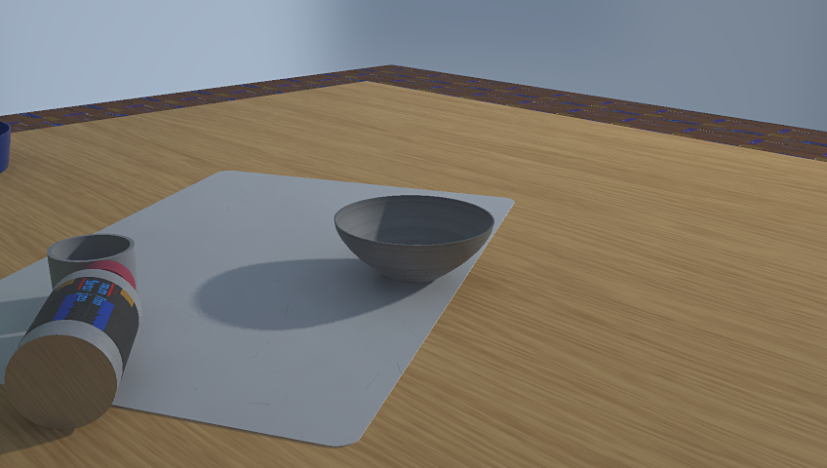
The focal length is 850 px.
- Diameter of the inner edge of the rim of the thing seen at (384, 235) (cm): 10.0
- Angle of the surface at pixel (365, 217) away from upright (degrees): 32
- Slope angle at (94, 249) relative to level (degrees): 89
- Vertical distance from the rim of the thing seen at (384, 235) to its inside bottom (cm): 2.9
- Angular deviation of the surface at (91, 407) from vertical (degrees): 0
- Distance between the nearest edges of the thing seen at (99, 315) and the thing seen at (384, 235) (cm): 12.4
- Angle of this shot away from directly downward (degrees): 71
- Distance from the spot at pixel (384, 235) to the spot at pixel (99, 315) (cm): 23.1
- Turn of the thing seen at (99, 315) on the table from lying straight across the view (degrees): 81
